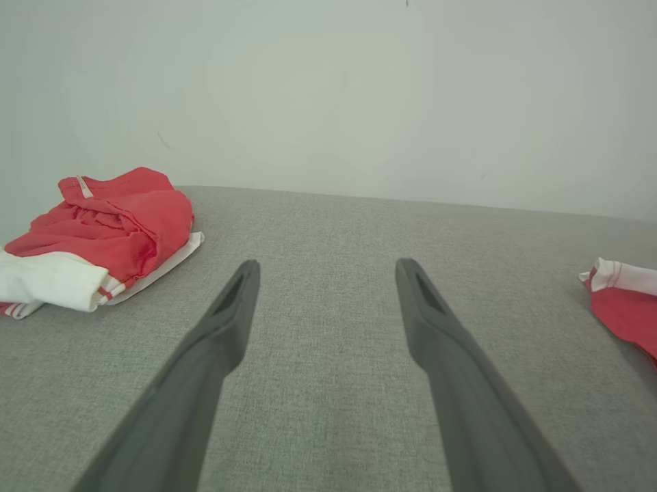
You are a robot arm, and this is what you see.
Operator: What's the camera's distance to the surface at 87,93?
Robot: Depth: 56.6 centimeters.
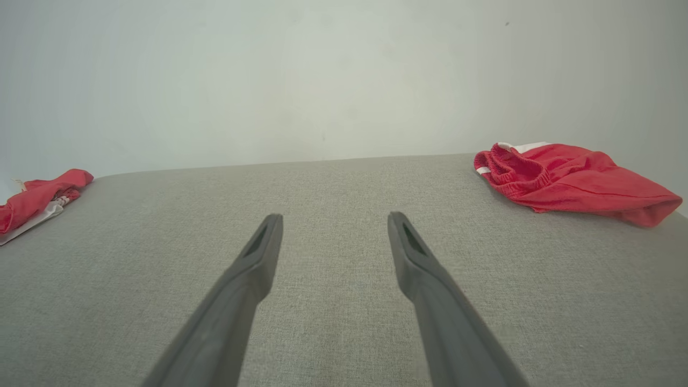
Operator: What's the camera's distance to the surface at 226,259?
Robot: Depth: 28.0 centimeters.
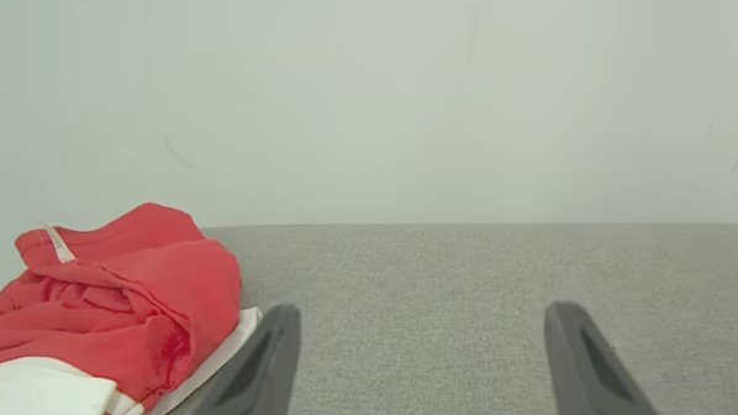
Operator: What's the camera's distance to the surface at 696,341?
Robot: Depth: 28.9 centimeters.
